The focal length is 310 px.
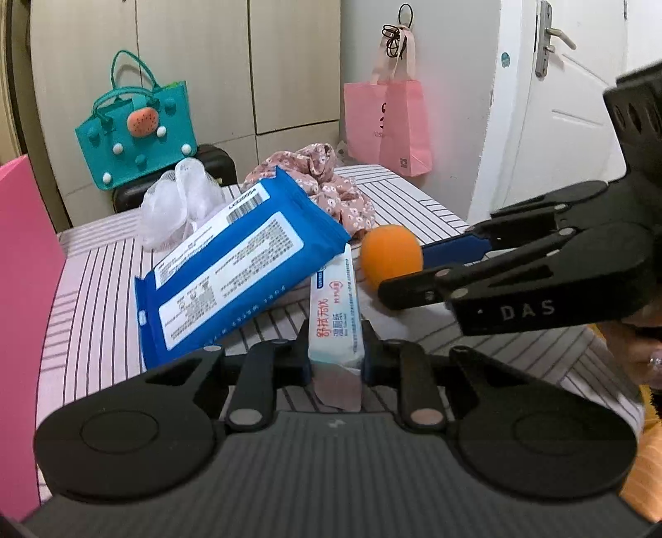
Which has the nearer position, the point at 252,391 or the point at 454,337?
the point at 252,391

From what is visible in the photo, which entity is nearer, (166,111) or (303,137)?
(166,111)

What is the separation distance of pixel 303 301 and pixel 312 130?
1026mm

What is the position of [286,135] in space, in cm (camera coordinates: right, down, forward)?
(-16.9, -42.9, 104.1)

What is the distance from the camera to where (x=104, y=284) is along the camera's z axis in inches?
7.55

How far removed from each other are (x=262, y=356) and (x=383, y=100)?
84.6 centimetres

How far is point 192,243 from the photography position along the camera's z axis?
17.4 cm

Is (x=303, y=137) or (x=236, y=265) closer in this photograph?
(x=236, y=265)

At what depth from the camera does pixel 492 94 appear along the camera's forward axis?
544mm

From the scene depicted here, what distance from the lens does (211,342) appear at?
140 millimetres

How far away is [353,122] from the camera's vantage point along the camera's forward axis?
912 mm

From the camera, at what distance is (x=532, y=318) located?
0.290ft

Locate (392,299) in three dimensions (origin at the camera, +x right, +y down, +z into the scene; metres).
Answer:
(0.032, 0.025, 0.168)

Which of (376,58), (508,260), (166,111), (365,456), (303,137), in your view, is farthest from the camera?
(303,137)

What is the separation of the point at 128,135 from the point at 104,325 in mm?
637

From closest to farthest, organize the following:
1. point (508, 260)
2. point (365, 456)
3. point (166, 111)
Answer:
point (365, 456) < point (508, 260) < point (166, 111)

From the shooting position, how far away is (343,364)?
0.108 metres

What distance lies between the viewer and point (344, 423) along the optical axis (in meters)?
0.057

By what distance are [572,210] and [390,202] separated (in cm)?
18.7

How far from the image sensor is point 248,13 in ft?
2.324

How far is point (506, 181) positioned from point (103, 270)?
858 mm

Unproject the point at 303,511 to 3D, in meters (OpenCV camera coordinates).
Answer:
(-0.005, 0.040, 0.035)

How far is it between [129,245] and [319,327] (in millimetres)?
212
